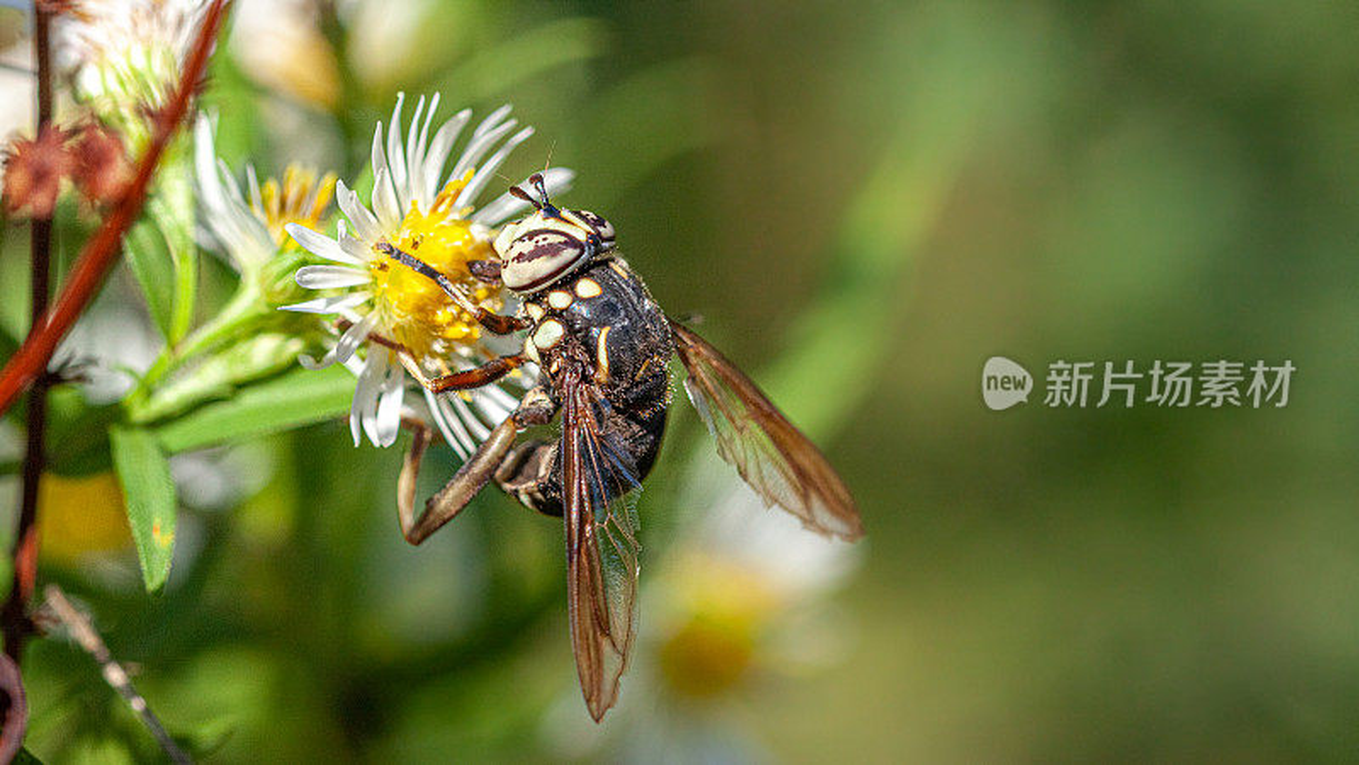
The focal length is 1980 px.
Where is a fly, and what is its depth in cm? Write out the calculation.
Pixel: (603, 420)
Edge pixels: (512, 191), (634, 634)
Size in the image = sqrt((634 - 512)^2 + (634 - 191)^2) = 459 px
Actual size ≈ 1.7 cm
Depth = focal length * actual size / size in the image = 1980 * 1.7 / 459 = 7.3 cm
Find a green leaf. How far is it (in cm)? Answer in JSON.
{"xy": [262, 410], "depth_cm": 6.5}
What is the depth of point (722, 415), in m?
0.082
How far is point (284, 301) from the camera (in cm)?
6.6
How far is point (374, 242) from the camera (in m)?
0.067
